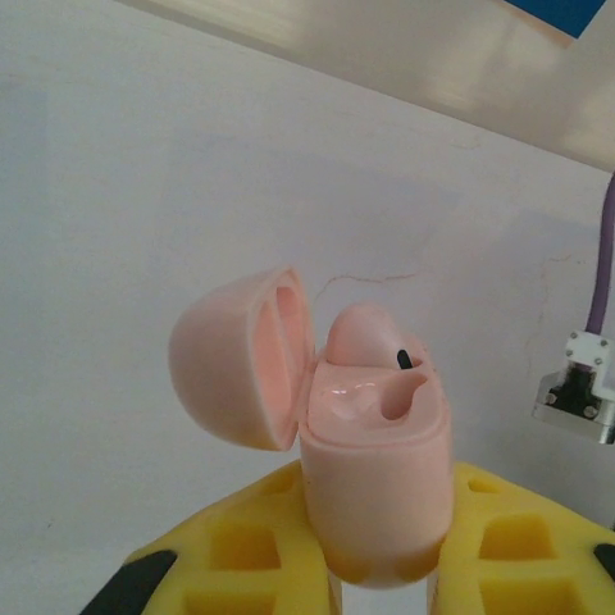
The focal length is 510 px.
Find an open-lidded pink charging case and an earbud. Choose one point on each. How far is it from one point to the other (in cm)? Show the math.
Open-lidded pink charging case: at (253, 381), depth ~ 6.5 cm
Earbud: at (364, 336), depth ~ 8.2 cm
Offset across the image ~ 1.5 cm
Depth offset = 8.2 - 6.5 = 1.7 cm
Total distance = sqrt(offset across the image**2 + depth offset**2) = sqrt(1.5**2 + 1.7**2) = 2.3 cm
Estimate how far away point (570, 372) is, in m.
0.247
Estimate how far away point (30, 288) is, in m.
0.234
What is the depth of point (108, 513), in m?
0.192
